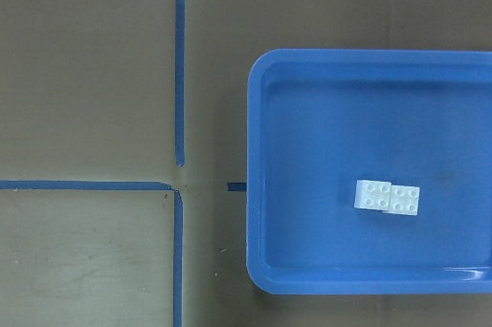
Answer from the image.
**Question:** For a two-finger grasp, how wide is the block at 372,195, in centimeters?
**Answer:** 3.7 cm

